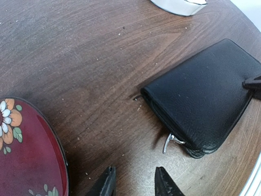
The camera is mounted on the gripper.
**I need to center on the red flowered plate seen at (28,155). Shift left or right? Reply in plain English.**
Left, as far as I can tell.

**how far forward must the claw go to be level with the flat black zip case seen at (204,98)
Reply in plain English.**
The flat black zip case seen at (204,98): 7 cm.

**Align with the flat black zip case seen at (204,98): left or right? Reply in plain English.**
The answer is right.

